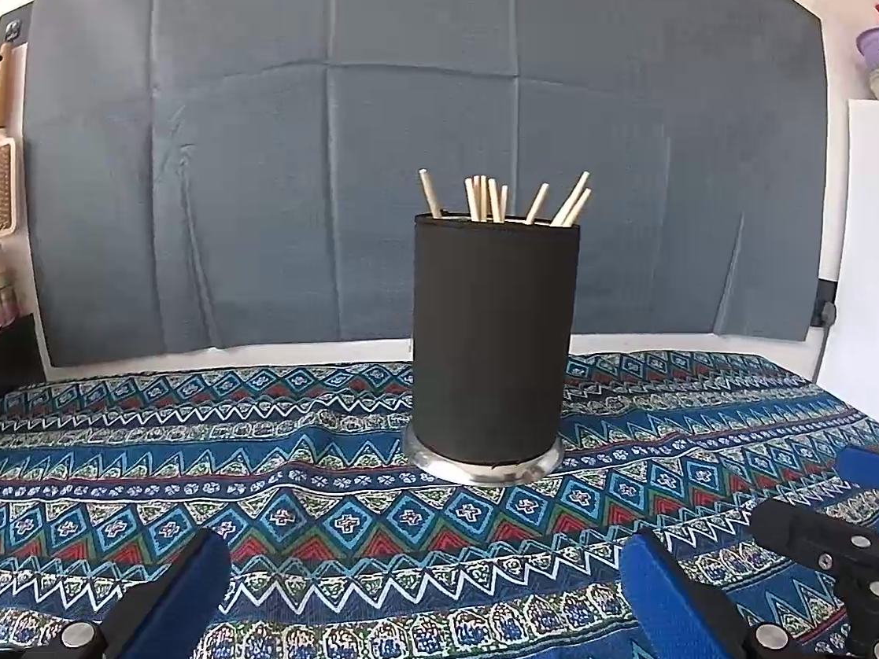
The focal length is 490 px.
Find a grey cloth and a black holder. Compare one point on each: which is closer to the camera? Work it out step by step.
Grey cloth: pixel (247, 68), depth ≈ 39.9 cm
Black holder: pixel (496, 288), depth ≈ 26.6 cm
Comparison: 26.6 < 39.9
Closer: black holder
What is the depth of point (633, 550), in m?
0.104
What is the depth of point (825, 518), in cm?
11.4
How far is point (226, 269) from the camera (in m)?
0.489
